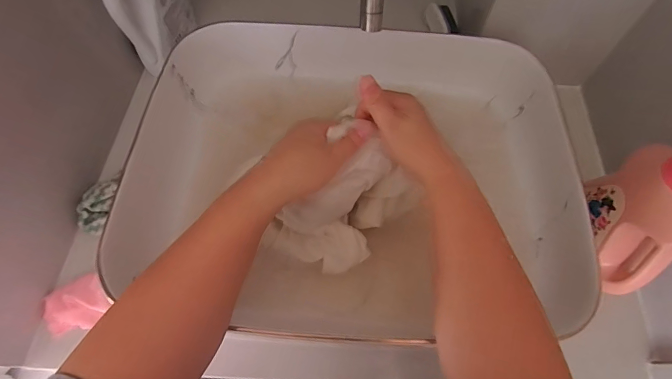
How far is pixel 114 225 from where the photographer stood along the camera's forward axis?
39.3cm

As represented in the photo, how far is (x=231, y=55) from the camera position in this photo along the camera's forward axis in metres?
0.542

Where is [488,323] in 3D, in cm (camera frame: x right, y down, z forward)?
(12.1, 10.5, 29.1)

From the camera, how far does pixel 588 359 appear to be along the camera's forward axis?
0.531m

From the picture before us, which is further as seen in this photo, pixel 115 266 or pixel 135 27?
pixel 135 27

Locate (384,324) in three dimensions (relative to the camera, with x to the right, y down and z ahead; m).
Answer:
(0.056, 0.151, 0.428)

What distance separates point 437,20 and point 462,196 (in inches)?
18.32

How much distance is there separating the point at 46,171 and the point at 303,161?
438 millimetres

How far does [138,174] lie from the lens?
424 mm

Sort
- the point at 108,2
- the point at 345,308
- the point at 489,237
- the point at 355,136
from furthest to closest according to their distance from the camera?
the point at 108,2, the point at 345,308, the point at 355,136, the point at 489,237

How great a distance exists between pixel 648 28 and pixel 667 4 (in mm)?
35

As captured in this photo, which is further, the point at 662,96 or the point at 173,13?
the point at 173,13

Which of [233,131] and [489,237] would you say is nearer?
[489,237]

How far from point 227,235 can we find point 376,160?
0.161 metres

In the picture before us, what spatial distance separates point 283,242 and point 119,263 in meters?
0.163

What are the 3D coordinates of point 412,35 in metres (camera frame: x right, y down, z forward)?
(0.114, -0.227, 0.542)

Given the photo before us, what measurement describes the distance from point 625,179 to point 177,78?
55.4cm

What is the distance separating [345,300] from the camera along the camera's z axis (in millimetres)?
448

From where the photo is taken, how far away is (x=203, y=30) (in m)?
0.518

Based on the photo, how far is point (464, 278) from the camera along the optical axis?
30.6cm

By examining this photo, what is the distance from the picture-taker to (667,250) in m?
0.362

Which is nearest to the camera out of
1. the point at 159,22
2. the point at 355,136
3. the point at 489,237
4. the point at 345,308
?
the point at 489,237

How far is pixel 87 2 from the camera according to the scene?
1.827ft
